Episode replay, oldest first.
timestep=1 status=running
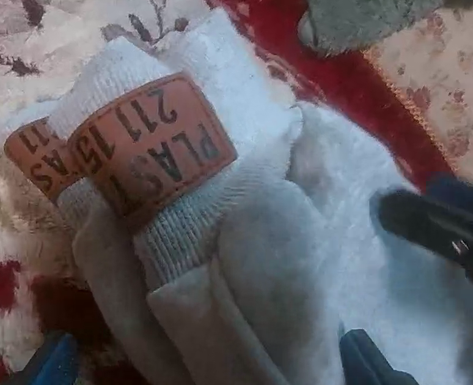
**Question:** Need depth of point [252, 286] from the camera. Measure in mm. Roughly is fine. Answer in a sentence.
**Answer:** It's 95 mm away.

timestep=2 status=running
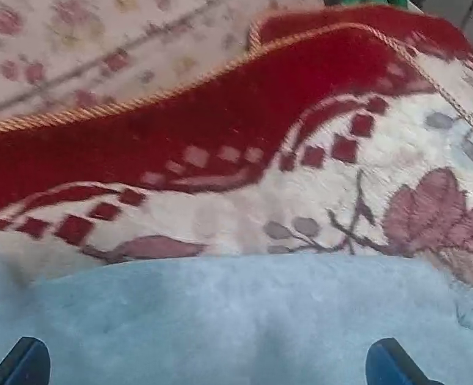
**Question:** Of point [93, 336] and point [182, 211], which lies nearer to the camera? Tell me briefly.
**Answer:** Point [93, 336].

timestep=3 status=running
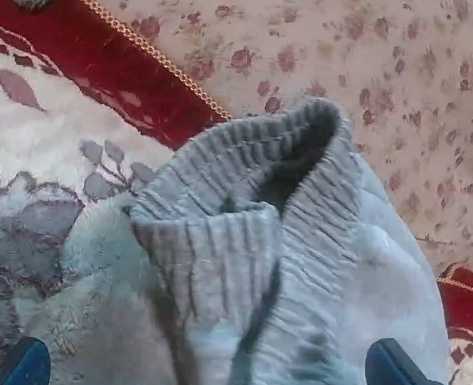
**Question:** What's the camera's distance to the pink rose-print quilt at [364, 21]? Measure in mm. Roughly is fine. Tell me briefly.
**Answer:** 463 mm, roughly.

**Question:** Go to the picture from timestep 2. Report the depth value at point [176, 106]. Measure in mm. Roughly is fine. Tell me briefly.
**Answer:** Roughly 387 mm from the viewpoint.

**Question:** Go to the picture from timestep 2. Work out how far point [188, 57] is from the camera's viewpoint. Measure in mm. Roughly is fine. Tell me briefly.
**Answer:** Roughly 394 mm from the viewpoint.

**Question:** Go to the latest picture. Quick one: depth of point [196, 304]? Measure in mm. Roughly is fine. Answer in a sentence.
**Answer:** The depth is 119 mm.

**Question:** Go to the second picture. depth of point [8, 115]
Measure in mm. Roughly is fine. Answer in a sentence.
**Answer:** It's about 292 mm away.

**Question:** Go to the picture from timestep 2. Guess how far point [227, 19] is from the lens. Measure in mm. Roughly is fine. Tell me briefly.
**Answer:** About 408 mm from the camera.

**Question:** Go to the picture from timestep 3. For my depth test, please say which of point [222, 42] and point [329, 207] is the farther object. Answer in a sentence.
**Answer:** My answer is point [222, 42].

